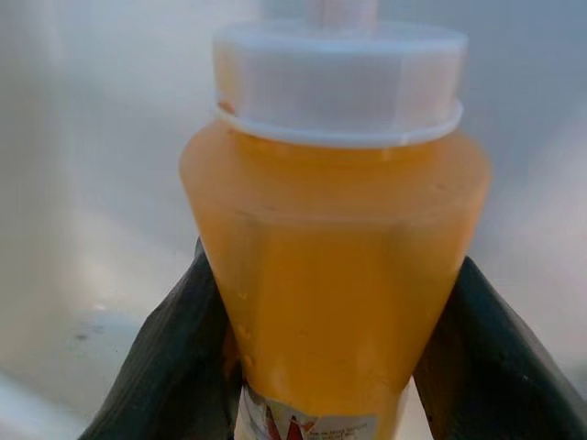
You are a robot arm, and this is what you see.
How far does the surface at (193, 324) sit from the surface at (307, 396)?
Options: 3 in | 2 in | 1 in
1 in
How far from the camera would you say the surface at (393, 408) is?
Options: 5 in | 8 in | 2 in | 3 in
3 in
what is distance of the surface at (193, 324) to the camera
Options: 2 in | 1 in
2 in
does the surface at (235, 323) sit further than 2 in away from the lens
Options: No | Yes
Yes
